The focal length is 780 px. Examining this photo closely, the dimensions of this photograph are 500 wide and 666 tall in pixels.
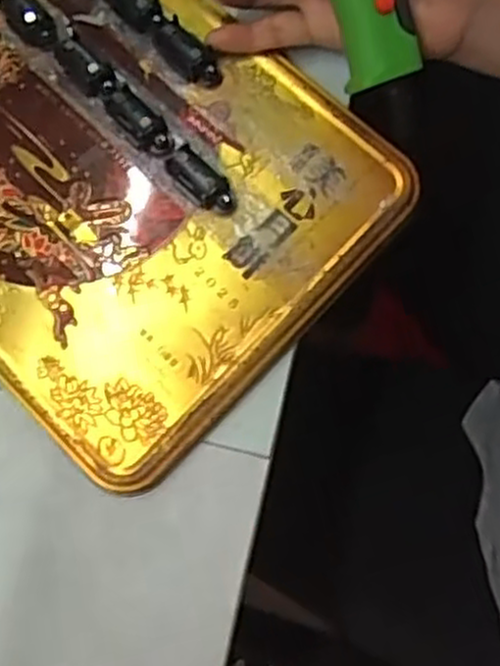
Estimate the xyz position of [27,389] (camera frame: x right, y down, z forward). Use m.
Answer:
(-0.096, 0.024, 0.335)

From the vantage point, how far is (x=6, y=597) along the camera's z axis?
33.4cm

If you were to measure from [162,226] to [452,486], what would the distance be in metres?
0.288

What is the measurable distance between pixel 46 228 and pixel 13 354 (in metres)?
0.059

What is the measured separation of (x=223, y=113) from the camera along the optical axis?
0.351m

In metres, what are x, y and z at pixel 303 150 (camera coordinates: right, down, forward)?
(0.024, -0.082, 0.347)

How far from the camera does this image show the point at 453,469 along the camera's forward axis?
0.523 metres

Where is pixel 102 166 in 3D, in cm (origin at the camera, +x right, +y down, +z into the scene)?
(-6.8, -7.7, 35.2)

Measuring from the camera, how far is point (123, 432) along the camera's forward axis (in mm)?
333

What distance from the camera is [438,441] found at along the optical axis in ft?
1.702

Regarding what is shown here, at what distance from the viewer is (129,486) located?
0.328m

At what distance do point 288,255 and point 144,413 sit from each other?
0.301ft

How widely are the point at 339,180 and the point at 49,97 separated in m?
0.142

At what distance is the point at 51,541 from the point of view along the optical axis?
33.8cm

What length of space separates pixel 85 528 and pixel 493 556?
9.54 inches

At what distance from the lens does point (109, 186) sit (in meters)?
0.349

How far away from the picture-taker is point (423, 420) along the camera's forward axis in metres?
0.519

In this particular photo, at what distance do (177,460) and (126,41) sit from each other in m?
0.196
